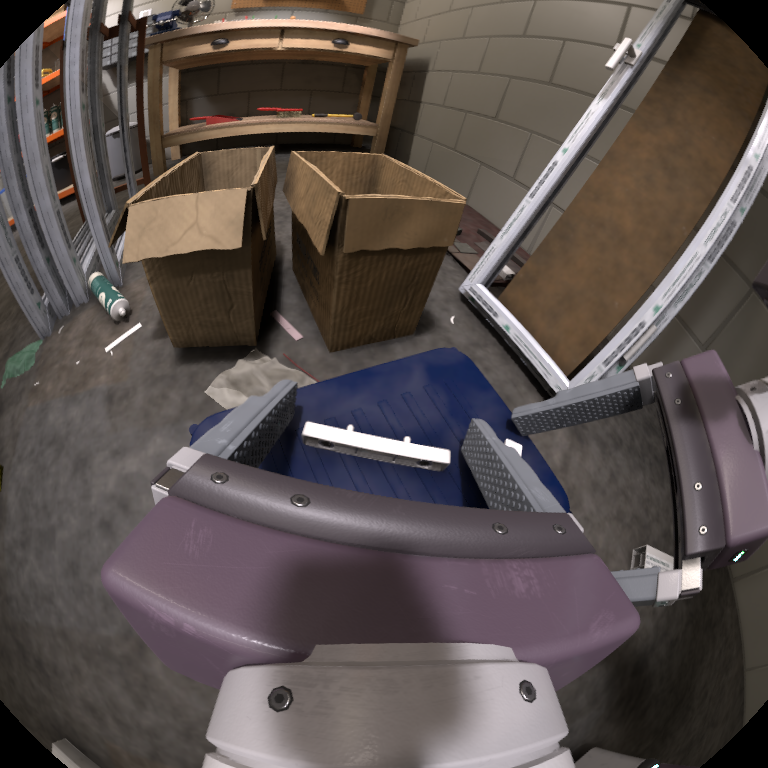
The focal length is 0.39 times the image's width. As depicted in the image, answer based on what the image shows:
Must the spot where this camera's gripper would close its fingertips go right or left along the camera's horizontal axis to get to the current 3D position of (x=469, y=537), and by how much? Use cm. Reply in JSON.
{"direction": "right", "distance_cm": 2.1}

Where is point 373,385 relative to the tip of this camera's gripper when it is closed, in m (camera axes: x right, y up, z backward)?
(-0.007, 0.020, -0.035)

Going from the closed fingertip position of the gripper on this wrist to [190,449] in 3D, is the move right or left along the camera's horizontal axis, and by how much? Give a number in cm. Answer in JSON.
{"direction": "left", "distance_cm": 6.2}

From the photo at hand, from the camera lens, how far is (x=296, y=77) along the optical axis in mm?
1230

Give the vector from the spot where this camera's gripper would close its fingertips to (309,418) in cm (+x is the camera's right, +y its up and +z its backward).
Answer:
(-4.9, -0.2, -0.9)

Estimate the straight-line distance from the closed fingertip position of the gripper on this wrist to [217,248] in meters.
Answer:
0.26

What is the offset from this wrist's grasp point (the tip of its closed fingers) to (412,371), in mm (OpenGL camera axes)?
(23, 31, -51)

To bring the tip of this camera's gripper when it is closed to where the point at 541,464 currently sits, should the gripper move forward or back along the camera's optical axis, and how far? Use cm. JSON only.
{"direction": "forward", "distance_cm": 2.0}

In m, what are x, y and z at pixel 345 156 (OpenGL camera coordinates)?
(-0.074, 0.435, -0.455)

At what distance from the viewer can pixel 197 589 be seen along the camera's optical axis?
0.108 ft

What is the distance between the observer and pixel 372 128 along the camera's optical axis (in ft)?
4.50

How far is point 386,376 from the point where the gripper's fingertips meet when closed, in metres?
0.05

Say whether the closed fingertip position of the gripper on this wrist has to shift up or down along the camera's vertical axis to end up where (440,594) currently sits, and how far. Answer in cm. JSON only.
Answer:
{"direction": "down", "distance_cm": 1.7}

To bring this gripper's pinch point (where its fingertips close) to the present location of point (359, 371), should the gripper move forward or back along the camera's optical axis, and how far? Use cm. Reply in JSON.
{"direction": "forward", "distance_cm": 4.1}

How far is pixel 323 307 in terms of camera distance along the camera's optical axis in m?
0.46

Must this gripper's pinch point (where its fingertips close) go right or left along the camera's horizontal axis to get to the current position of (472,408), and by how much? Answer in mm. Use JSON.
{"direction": "right", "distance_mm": 69}

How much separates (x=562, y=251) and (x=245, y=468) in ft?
2.18

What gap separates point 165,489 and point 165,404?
16.36 inches

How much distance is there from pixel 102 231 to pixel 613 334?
53.95 inches

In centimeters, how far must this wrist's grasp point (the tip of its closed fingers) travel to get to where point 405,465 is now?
3.4
